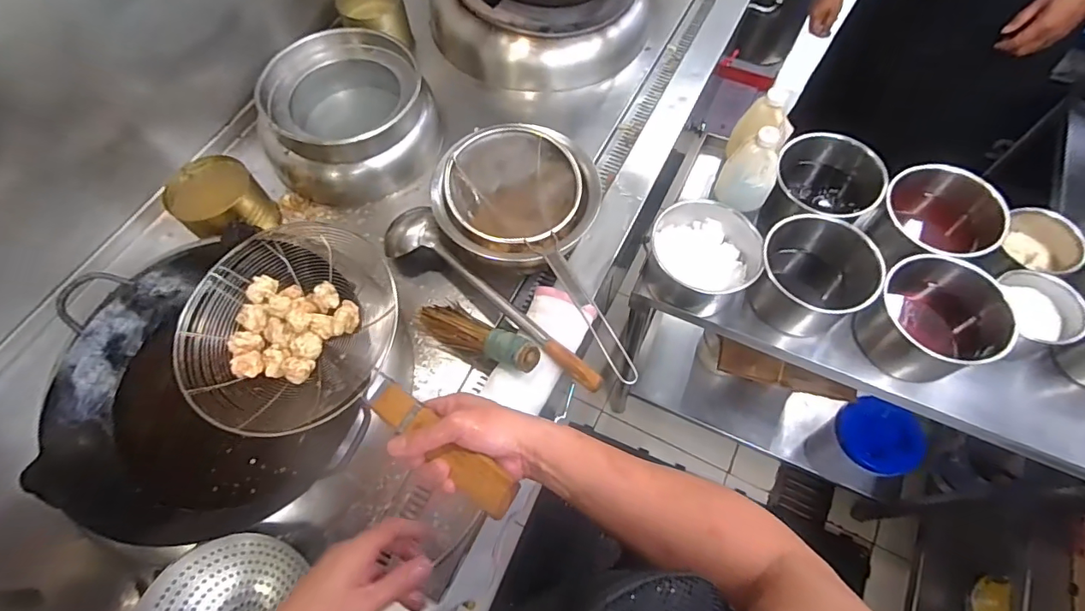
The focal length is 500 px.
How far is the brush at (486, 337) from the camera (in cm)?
84.1
